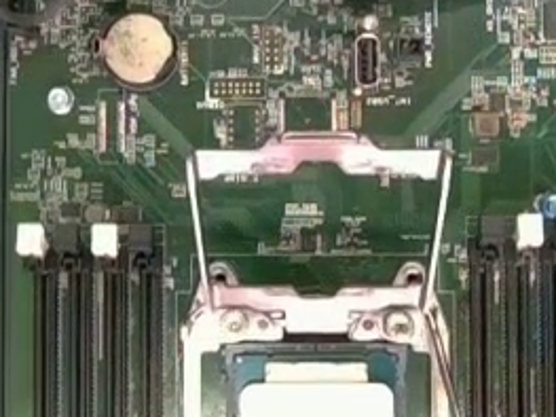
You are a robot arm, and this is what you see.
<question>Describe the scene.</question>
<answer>A circuit board is seen from above, with a raised metal frame over a processor socket near the middle. Dark slots with latches line both sides, and small electronic components are scattered across the top.</answer>
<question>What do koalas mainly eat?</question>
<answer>Eucalyptus leaves</answer>
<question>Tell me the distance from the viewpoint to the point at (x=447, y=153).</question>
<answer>240 mm</answer>
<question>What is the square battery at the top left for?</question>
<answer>The battery at the top left is round, not square, and its exact purpose isn't shown.</answer>
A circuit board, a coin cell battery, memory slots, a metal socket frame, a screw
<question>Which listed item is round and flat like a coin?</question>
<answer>Battery</answer>
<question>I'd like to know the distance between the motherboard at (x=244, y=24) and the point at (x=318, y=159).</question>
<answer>45 mm</answer>
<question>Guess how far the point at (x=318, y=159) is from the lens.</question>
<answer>237 mm</answer>
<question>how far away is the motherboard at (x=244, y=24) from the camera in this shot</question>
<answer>242 mm</answer>
